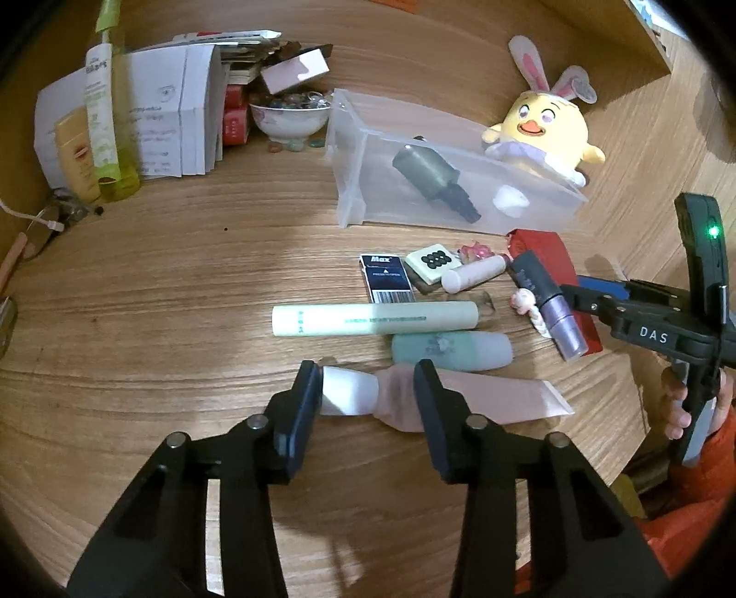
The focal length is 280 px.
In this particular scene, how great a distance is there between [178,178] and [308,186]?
138 millimetres

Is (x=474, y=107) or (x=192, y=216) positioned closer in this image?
(x=192, y=216)

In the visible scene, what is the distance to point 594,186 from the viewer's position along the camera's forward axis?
34.0 cm

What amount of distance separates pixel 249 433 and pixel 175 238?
16.7cm

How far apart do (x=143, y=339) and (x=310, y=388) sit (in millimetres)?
106

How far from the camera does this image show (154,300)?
0.441 feet

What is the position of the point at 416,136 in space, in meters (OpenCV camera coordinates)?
(0.058, -0.188, 0.291)

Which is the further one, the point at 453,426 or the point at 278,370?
the point at 278,370

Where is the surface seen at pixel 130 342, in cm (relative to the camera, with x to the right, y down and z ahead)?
(-13.1, 2.5, 11.4)

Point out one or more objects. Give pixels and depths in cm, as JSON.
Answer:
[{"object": "bowl", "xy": [289, 117], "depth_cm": 25.2}, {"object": "wooden table", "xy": [184, 285], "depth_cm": 14.7}, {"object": "red pouch", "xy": [543, 246], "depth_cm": 21.5}, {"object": "long pale green tube", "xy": [374, 318], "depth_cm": 13.8}, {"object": "pink tube", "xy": [483, 397], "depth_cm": 12.8}, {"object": "mint bottle", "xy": [453, 351], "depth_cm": 14.1}]

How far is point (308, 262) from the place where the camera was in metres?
0.180

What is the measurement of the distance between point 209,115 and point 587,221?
556 mm

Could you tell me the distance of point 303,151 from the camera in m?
0.293

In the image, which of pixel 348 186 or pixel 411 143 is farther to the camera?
pixel 348 186

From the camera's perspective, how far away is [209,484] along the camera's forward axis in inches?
3.40

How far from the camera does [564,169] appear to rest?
0.974ft

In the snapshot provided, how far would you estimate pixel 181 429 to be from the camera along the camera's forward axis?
0.320 feet

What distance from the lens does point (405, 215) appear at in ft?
0.720
